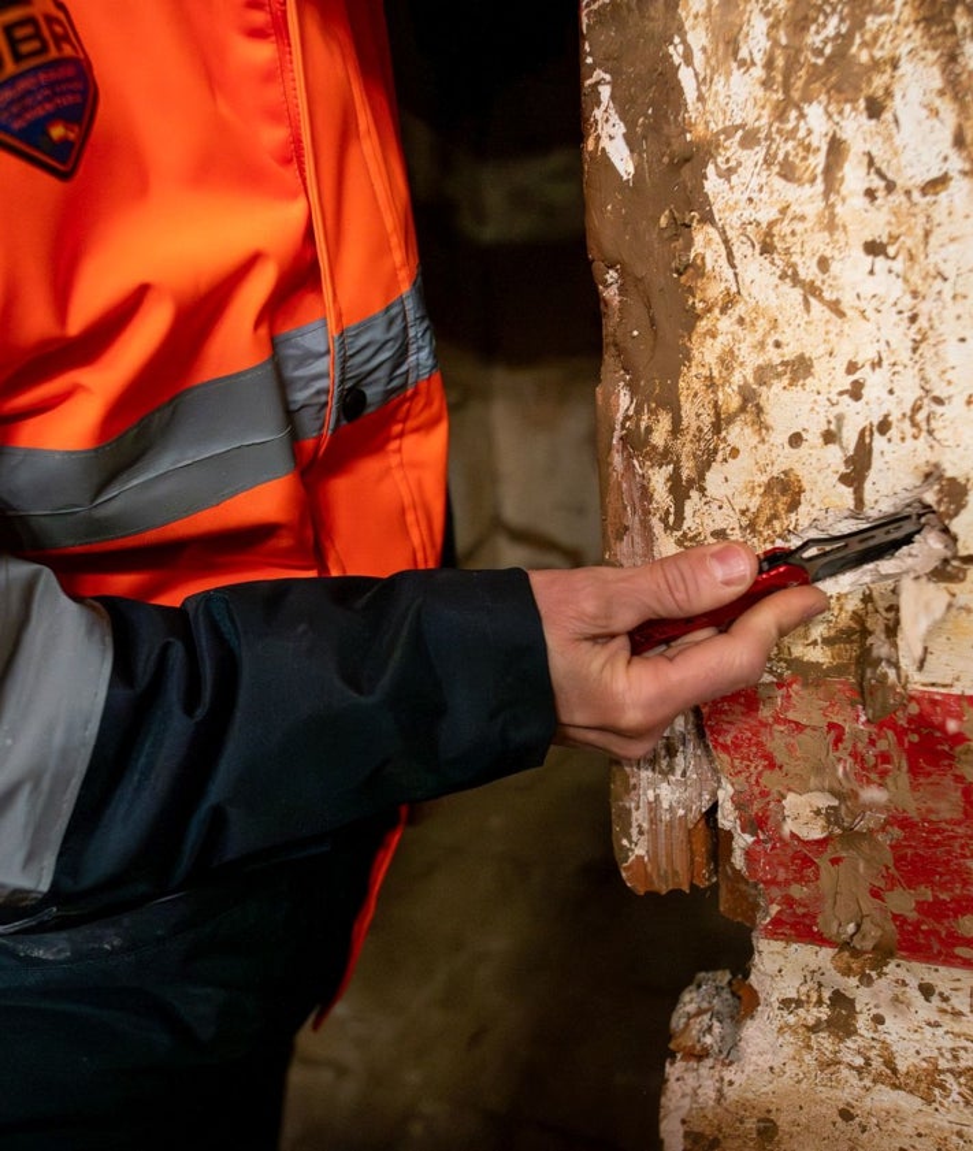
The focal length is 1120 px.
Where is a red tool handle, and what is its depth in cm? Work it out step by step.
Pixel: (719, 615)
Edge pixels: (632, 648), (805, 570)
Span in pixels = √((805 - 632)² + (648 - 570)²) = 190 px
Physical span ≈ 10.2 cm
Distance = focal length × physical span / span in pixels = 1120 × 10.2 / 190 = 60.1 cm
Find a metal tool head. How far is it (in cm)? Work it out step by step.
Pixel: (853, 546)
Edge pixels: (772, 565), (925, 522)
Span in pixels = √((925 - 772)² + (565 - 522)²) = 159 px
Physical span ≈ 8.5 cm
Distance = focal length × physical span / span in pixels = 1120 × 8.5 / 159 = 59.9 cm
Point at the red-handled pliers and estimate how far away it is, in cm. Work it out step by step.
Pixel: (791, 575)
Edge pixels: (632, 646), (925, 515)
Span in pixels = √((925 - 632)² + (646 - 515)²) = 321 px
Physical span ≈ 17.2 cm
Distance = focal length × physical span / span in pixels = 1120 × 17.2 / 321 = 60.0 cm
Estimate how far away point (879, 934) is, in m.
0.655
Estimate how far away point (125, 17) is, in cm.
56.1
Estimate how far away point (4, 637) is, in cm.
51.5
